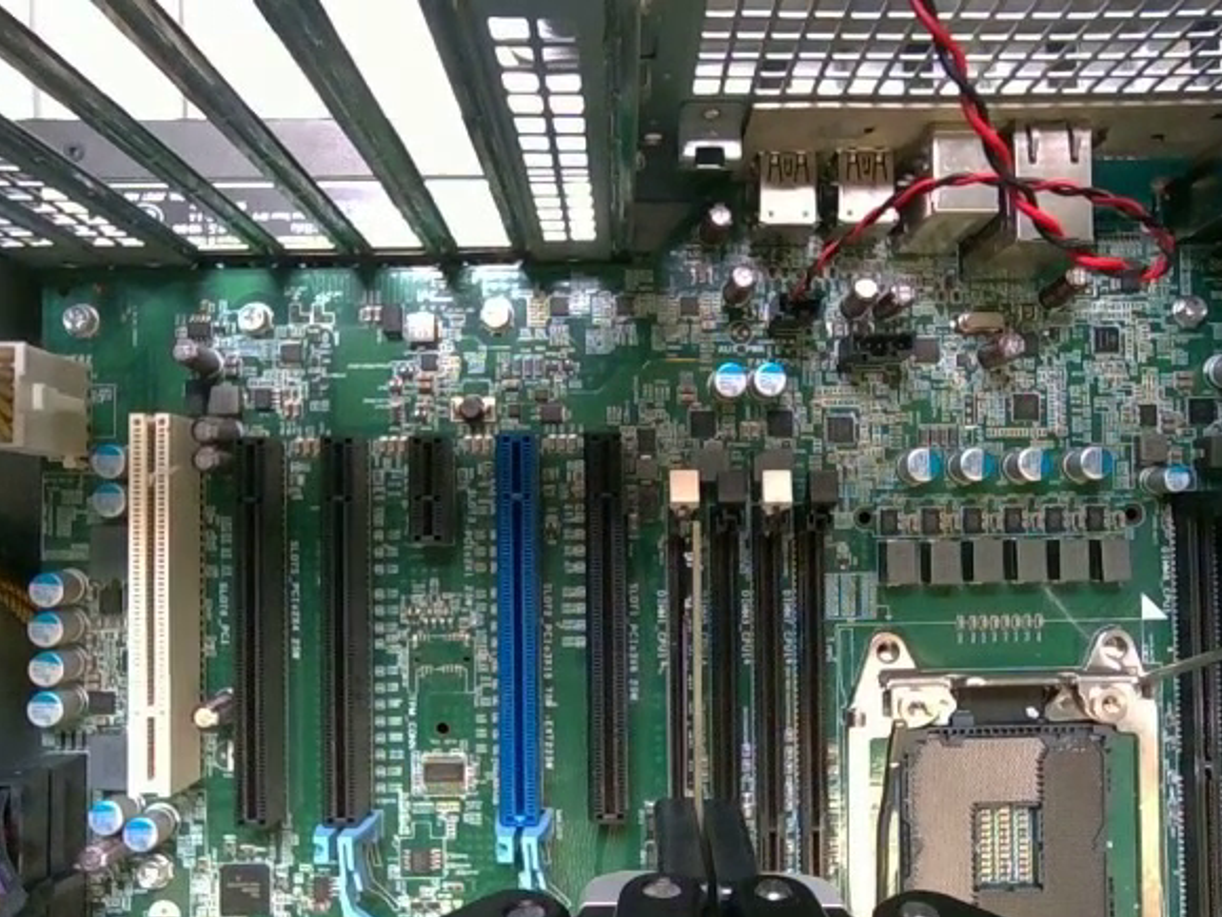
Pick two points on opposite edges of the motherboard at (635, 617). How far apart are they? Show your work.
Real size ≈ 26.9 cm
Edges: (43, 636), (1176, 601)
Size in pixels = √((1176 - 43)² + (636 - 601)²) = 1134 px
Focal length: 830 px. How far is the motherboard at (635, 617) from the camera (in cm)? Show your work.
Depth = focal length · real size / size in pixels = 830 · 26.9 / 1134 = 19.7 cm
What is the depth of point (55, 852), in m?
0.18
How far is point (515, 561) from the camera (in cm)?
19.3
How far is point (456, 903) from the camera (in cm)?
19.6
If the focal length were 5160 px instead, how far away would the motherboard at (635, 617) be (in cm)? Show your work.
Depth = focal length · real size / size in pixels = 5160 · 26.9 / 1134 = 122.4 cm
